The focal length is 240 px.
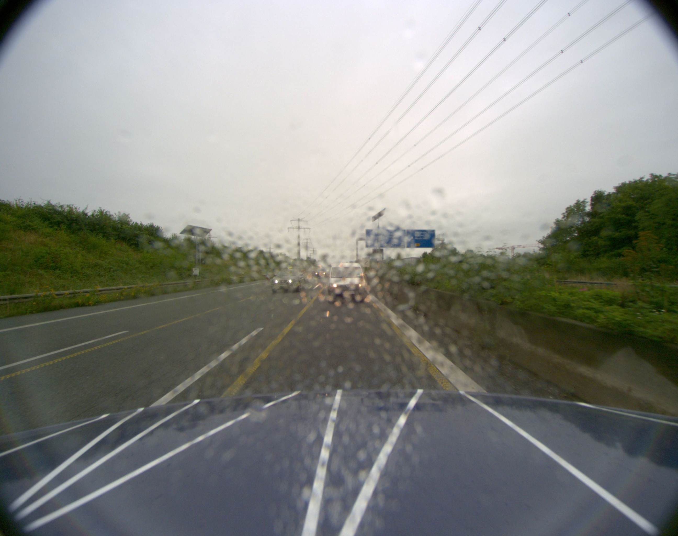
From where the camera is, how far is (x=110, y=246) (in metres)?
21.9

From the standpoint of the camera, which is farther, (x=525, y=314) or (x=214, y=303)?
(x=214, y=303)

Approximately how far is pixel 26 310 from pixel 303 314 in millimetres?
11129

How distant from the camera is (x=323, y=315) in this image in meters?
8.47

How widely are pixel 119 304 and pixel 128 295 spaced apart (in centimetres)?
89

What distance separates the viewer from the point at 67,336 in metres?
6.49

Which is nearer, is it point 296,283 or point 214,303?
point 214,303

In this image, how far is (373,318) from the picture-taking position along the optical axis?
7777mm

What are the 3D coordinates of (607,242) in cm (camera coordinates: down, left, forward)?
(-318, -3007, 2680)

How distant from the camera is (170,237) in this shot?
111 feet

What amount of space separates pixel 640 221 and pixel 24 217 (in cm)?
5293

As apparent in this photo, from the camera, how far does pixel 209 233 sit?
26073 millimetres

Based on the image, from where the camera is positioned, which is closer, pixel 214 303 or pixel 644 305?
pixel 644 305

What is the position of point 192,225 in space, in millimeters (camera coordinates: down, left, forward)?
(-4436, 14639, 23580)

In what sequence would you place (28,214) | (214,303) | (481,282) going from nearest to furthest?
(481,282) → (214,303) → (28,214)

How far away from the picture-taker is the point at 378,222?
78.7ft

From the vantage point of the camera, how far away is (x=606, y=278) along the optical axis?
828 inches

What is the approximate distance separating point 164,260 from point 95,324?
19.4 metres

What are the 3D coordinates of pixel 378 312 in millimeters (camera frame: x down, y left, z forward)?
(1513, -1401, 8645)

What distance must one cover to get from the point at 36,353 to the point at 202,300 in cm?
835

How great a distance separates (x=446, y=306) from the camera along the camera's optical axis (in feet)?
20.3

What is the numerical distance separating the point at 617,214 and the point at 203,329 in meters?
42.8

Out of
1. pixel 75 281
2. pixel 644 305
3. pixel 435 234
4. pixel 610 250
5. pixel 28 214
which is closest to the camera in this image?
pixel 644 305
